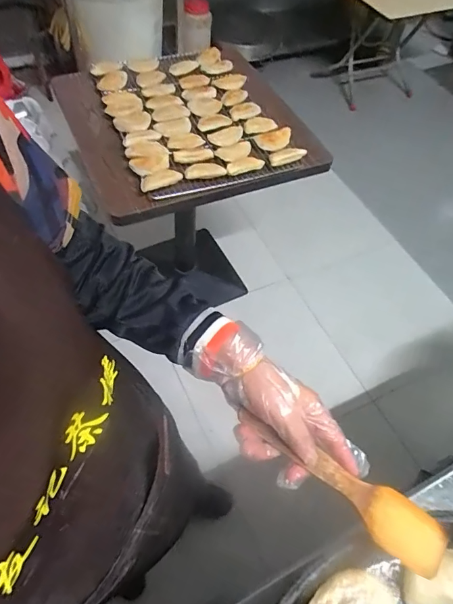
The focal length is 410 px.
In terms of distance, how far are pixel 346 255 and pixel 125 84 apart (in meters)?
1.20

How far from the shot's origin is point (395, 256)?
73.57 inches

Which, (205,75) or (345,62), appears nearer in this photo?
(205,75)

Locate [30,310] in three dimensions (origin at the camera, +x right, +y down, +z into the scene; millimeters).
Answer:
(-117, 5, 244)

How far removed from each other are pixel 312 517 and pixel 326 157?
1.08m

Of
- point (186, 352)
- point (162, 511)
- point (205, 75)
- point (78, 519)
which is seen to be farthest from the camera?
point (205, 75)

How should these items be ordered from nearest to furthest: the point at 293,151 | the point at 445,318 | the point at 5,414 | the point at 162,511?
the point at 5,414
the point at 162,511
the point at 293,151
the point at 445,318

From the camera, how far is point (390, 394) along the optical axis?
4.908 ft

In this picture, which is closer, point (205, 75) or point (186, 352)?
point (186, 352)

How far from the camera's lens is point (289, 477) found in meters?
0.39

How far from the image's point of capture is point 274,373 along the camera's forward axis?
1.217 feet

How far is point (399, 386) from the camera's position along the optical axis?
1512mm

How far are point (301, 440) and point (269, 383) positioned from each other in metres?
0.06

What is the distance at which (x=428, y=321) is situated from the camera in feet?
5.78

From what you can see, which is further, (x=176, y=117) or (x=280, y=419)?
(x=176, y=117)

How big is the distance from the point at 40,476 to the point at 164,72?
3.978ft

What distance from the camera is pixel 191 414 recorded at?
1.37 meters

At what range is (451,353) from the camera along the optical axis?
167.9 cm

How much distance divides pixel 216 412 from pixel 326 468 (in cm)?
102.1

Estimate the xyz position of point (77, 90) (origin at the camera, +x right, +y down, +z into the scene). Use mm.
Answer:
(-424, -601, 1165)

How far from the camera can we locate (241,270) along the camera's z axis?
1.89 m

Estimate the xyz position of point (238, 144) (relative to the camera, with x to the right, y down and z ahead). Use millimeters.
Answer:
(30, -403, 1044)

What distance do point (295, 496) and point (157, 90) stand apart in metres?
1.30
